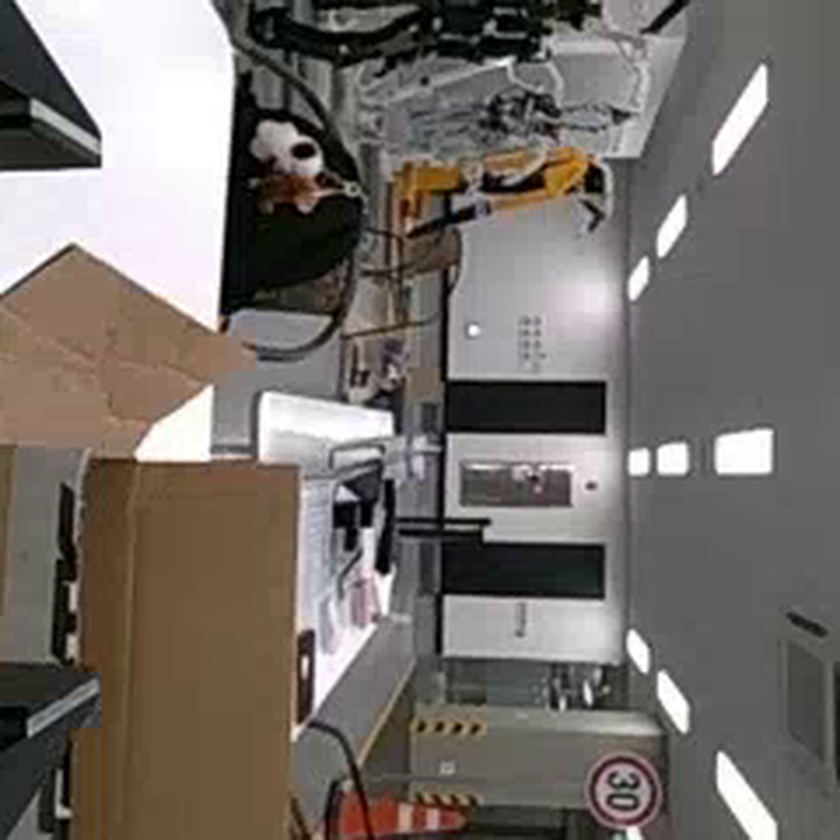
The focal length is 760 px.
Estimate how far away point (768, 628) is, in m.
4.69
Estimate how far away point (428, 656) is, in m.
9.21
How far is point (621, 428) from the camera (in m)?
9.01
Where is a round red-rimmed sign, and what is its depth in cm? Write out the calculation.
Location: (624, 785)
Edge pixels: (589, 791), (659, 791)
Size in the image = 659 - 589 = 70 px
True size ≈ 42.5 cm
Depth = focal length × true size / size in the image = 760 × 42.5 / 70 = 461.4 cm
